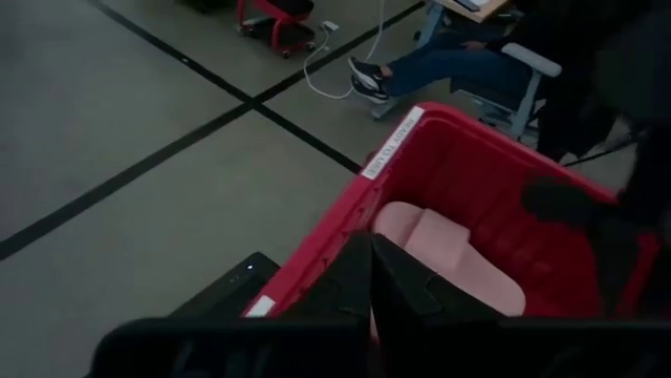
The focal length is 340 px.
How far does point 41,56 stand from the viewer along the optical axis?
191.5cm

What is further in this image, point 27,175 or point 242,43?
point 242,43

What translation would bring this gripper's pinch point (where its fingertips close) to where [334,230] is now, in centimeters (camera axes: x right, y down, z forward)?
(-1.2, 1.2, 17.2)

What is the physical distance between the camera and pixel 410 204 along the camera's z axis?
0.53 m

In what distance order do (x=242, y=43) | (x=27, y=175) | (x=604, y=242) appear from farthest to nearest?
1. (x=242, y=43)
2. (x=27, y=175)
3. (x=604, y=242)

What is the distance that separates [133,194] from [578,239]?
161.9 cm

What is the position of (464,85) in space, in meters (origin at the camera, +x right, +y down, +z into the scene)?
(0.664, -0.558, 1.766)

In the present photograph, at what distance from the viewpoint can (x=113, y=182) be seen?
4.969ft

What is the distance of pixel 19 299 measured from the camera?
1.17 meters

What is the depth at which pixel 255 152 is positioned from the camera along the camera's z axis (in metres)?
1.80

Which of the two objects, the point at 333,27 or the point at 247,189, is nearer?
the point at 247,189

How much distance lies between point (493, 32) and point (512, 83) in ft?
1.09

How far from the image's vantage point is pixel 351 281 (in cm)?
7.1

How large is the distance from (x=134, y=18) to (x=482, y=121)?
2421 millimetres

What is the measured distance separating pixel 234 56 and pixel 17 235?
5.207 feet

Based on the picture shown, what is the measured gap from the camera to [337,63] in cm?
252.6

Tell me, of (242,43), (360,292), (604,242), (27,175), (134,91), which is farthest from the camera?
(242,43)

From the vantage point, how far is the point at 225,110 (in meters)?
1.96

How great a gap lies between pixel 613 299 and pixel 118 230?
1.58m

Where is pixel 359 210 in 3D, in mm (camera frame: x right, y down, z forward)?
(20, 17, 315)

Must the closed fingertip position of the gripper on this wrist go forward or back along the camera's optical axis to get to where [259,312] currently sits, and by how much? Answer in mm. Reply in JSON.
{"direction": "forward", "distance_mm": 116}

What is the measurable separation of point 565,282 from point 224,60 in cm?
230.7

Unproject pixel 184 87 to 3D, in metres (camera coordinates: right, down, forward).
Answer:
(-0.914, -0.622, 2.006)

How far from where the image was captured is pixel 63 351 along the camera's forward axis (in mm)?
1104

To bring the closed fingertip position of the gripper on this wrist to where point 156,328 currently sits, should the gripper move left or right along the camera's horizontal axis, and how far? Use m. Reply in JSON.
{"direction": "left", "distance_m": 0.029}

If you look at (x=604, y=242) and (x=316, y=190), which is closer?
(x=604, y=242)

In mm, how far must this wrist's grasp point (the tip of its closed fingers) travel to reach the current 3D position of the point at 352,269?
32
